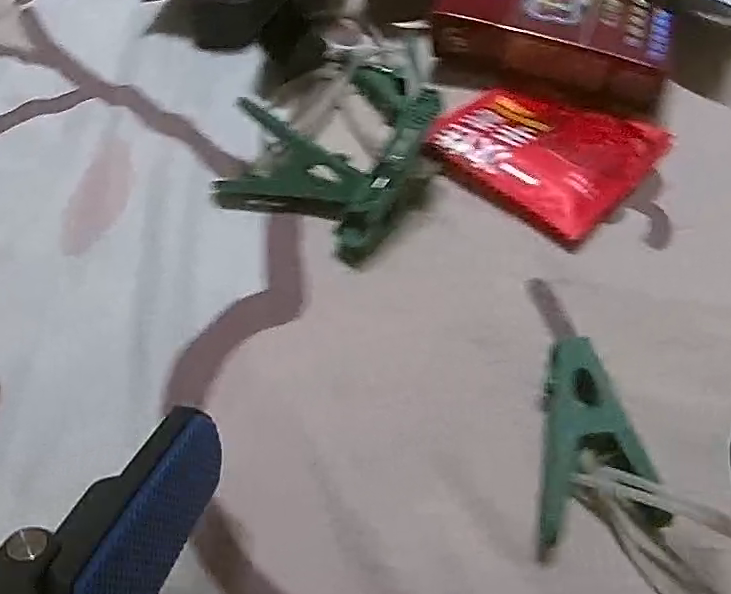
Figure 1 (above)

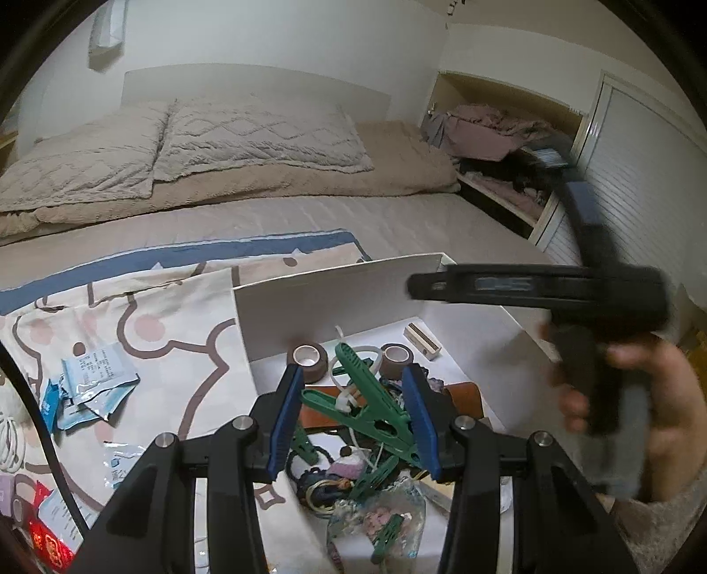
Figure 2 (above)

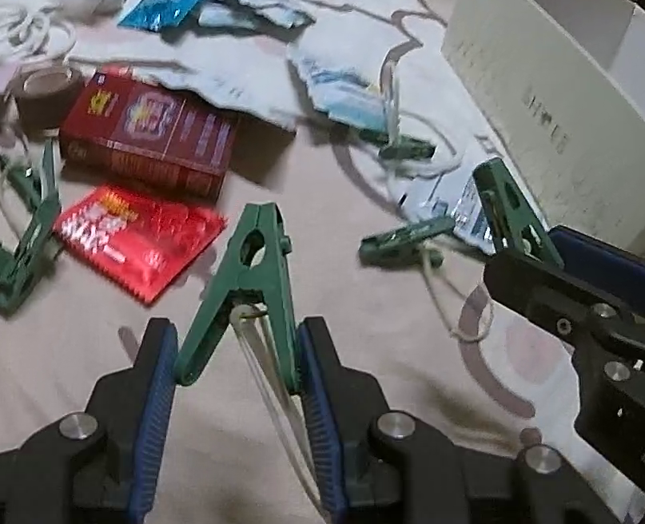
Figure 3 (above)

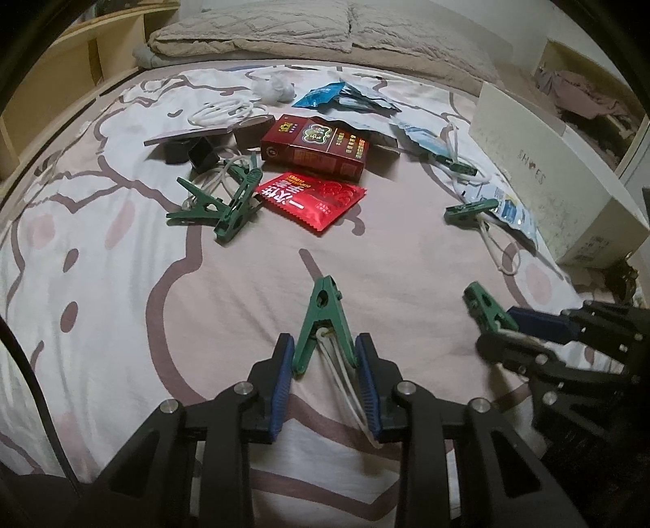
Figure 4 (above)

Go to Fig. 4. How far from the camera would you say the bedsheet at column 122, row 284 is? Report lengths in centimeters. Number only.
12.1
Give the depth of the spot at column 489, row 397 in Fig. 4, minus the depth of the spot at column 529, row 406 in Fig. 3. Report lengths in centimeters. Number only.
-11.8
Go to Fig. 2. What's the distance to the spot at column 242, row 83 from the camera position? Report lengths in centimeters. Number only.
68.2
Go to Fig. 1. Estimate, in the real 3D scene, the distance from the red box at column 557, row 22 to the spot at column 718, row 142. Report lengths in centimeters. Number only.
7.2
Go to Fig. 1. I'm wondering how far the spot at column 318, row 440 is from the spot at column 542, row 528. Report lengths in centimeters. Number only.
5.8
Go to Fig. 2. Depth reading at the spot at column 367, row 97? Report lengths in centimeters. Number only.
96.1
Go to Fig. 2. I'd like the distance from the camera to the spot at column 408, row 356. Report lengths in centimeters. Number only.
31.3
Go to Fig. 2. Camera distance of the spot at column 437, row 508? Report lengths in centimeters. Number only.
20.4
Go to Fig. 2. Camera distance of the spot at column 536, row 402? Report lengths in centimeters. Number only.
23.8
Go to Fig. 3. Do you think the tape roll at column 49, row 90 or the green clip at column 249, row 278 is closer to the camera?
green clip
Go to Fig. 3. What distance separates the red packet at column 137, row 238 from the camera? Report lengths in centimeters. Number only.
21.3
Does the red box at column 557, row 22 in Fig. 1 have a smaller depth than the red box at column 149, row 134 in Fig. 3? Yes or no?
Yes
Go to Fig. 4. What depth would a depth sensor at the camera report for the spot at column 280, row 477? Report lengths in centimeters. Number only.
8.7
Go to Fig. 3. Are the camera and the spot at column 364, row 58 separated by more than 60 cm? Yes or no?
No
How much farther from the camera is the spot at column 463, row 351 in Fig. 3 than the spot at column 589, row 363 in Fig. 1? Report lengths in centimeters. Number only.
9.4
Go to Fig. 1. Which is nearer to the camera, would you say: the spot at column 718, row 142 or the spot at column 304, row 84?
spot at column 718, row 142
